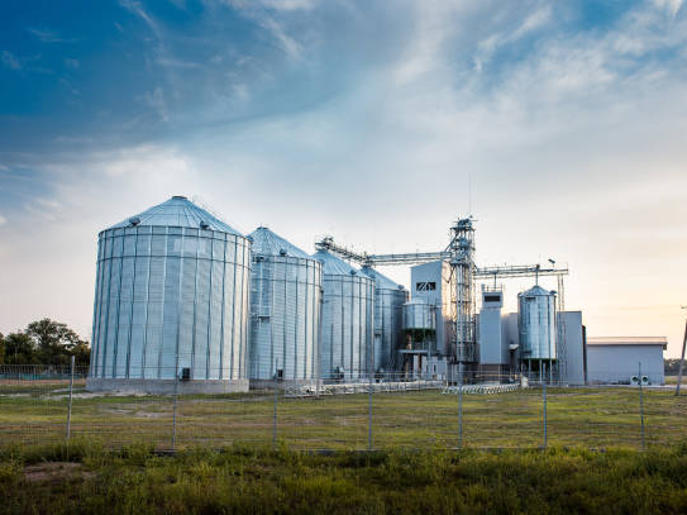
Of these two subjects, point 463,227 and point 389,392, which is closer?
point 389,392

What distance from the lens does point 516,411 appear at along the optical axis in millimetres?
33934

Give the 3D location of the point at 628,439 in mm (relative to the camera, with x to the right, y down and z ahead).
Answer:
(10093, 6463, 21499)

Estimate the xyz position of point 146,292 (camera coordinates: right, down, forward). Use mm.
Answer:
(-15103, 2719, 47311)

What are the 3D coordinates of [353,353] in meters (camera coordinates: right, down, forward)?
(1.20, 11.38, 72.49)

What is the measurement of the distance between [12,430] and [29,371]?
14.2m

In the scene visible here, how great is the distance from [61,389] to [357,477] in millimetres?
39401

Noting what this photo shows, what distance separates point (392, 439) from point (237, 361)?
106ft

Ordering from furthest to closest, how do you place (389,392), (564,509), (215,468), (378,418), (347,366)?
(347,366), (389,392), (378,418), (215,468), (564,509)

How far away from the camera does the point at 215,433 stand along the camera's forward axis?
2246 cm

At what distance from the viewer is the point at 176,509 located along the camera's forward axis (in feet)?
38.9

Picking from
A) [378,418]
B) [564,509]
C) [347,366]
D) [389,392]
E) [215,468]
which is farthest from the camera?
[347,366]

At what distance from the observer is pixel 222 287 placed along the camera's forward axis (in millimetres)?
50533

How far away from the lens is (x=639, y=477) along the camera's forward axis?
1374cm

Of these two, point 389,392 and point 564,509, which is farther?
point 389,392

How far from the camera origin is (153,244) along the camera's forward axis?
48.3 meters

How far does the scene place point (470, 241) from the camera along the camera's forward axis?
7907cm

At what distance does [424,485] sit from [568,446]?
680 centimetres

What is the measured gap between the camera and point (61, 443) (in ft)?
56.1

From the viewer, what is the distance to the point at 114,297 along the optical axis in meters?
47.9

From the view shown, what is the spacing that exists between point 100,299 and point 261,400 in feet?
58.8

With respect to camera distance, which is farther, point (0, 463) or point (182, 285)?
point (182, 285)

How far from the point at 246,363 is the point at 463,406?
22.3 metres
